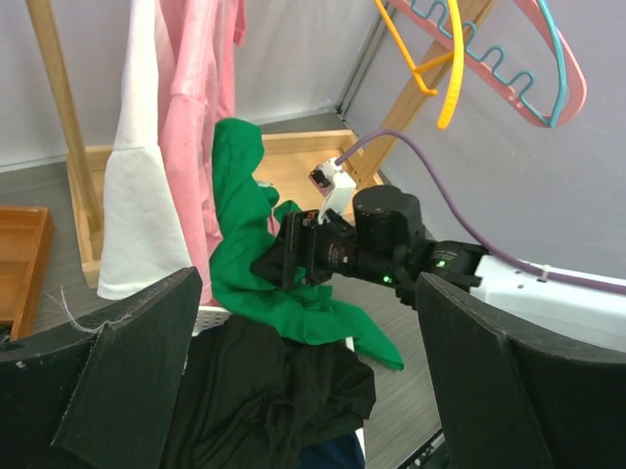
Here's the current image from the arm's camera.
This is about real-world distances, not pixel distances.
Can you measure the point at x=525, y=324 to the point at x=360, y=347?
About 0.531 meters
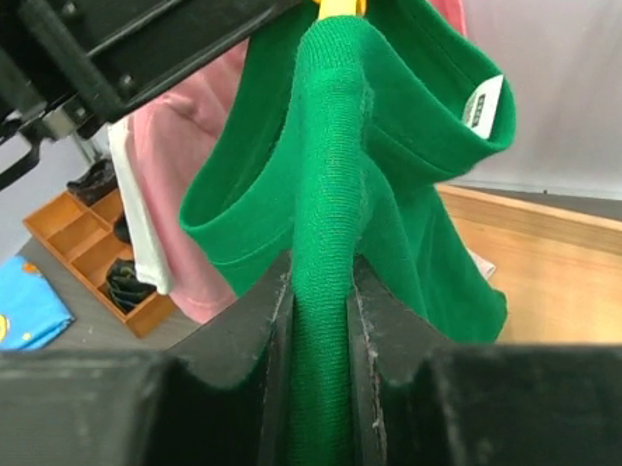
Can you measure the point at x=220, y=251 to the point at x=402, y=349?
About 0.126 meters
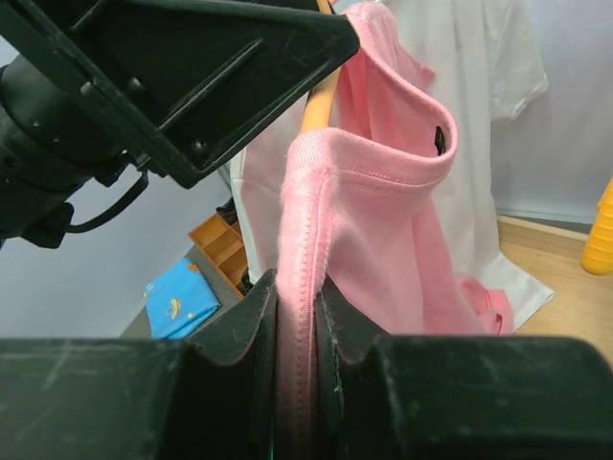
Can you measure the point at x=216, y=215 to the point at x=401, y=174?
About 0.818 meters
